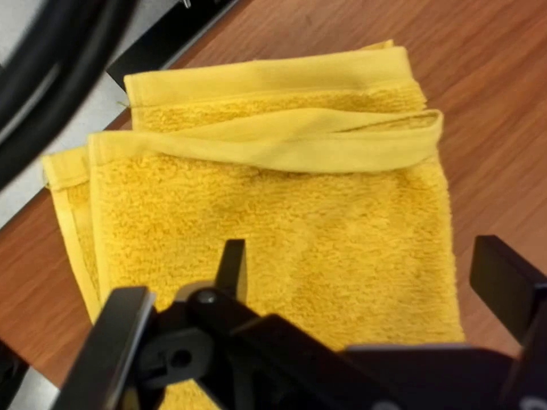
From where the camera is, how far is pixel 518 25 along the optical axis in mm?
205

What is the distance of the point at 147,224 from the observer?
7.68 inches

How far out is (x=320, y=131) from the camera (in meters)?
0.190

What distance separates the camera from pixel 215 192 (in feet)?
0.640

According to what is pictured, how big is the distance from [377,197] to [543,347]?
0.407 feet

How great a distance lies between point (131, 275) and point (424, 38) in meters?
0.181

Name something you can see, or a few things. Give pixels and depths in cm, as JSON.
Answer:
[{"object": "towel", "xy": [289, 227], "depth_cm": 19.9}]

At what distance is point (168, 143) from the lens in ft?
0.618

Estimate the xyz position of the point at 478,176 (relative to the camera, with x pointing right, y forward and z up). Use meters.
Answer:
(0.108, 0.215, 0.015)

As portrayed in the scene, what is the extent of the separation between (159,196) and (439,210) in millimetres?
133

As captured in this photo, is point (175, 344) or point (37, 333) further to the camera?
point (37, 333)

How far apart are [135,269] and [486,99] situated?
0.192m

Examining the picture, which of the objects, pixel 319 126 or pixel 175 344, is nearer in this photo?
pixel 175 344

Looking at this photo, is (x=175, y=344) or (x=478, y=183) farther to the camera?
(x=478, y=183)

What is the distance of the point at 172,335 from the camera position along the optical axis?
0.348 ft

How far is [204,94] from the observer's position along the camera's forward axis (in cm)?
19.2

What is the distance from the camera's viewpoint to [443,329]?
209mm

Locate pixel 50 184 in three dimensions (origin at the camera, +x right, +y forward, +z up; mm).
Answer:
(-101, 195, 9)
